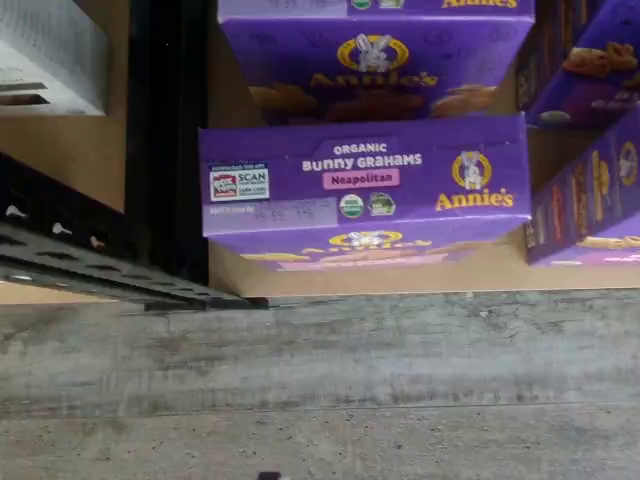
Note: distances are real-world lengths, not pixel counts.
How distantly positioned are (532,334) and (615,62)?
0.769ft

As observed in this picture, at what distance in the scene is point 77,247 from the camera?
8.05 inches

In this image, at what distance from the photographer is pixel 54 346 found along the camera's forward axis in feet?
1.731

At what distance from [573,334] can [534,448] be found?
0.097 meters

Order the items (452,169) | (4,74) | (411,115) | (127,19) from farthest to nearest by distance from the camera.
(127,19), (4,74), (411,115), (452,169)

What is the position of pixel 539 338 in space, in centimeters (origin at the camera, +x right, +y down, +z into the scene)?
(17.3, 7.2, 49.7)

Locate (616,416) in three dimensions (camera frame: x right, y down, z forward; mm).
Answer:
(228, 131, 481)

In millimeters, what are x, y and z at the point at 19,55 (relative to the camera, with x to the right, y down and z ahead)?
(-188, -118, 368)

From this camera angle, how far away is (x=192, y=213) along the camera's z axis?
423 millimetres

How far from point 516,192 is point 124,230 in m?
0.200

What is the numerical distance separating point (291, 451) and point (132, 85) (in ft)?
1.010

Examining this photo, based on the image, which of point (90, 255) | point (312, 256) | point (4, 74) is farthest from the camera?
point (4, 74)

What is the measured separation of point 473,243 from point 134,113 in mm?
242

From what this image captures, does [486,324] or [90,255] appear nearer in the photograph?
[90,255]

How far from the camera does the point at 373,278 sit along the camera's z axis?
17.46 inches

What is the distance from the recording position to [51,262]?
230mm

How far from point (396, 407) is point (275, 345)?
0.372ft

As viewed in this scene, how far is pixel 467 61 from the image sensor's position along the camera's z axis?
29.5 cm

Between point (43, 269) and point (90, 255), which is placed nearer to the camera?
point (90, 255)

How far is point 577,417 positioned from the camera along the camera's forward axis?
483 millimetres

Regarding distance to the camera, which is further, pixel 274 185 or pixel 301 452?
pixel 301 452

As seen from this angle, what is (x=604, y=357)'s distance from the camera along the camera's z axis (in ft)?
1.608

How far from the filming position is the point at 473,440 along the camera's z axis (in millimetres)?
487
